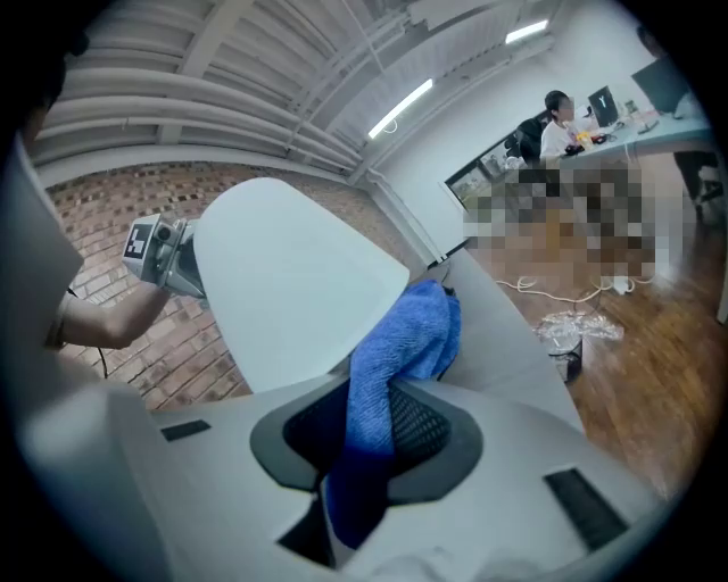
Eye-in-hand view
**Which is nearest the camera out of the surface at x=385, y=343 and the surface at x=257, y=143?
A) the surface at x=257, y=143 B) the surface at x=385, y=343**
B

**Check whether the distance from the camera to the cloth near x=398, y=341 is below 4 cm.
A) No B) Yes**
A

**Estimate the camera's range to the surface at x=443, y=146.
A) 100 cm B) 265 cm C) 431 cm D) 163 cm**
B

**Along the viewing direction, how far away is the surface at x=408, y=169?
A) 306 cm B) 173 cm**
A

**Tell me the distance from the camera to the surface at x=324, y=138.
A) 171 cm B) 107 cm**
A

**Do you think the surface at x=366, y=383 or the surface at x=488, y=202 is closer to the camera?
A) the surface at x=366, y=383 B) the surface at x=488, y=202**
A

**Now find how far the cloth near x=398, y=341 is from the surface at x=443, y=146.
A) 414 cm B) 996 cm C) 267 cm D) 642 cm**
A

